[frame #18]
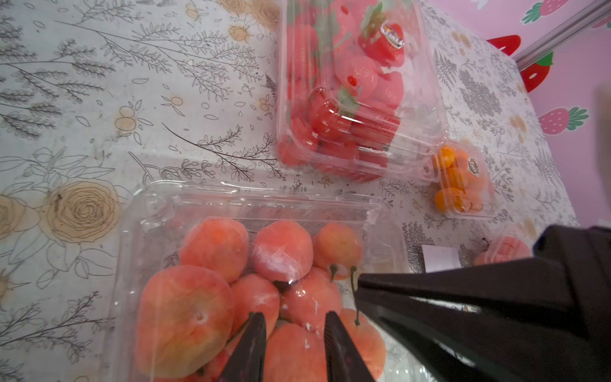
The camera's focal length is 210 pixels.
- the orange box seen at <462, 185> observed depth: 26.8 cm
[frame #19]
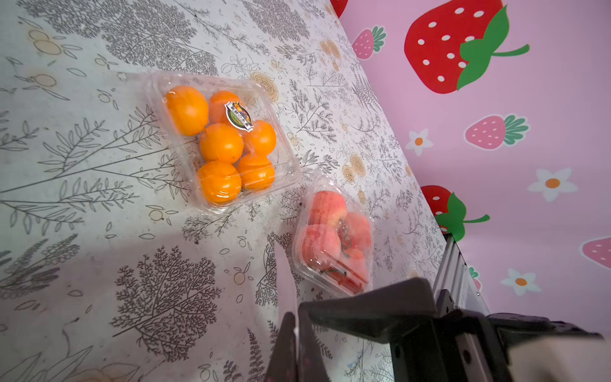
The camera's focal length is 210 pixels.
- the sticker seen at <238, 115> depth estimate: 17.3 cm
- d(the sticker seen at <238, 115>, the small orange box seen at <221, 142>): 2.9 cm
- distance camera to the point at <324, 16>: 47.4 cm
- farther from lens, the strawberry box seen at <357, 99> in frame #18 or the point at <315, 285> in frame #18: the strawberry box seen at <357, 99> in frame #18
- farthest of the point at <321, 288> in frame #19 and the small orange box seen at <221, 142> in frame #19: the point at <321, 288> in frame #19
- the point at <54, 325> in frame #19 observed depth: 9.9 cm
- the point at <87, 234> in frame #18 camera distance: 13.6 cm
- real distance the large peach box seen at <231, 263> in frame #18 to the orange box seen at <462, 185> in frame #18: 28.8 cm
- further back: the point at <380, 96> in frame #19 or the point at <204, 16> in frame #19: the point at <380, 96> in frame #19
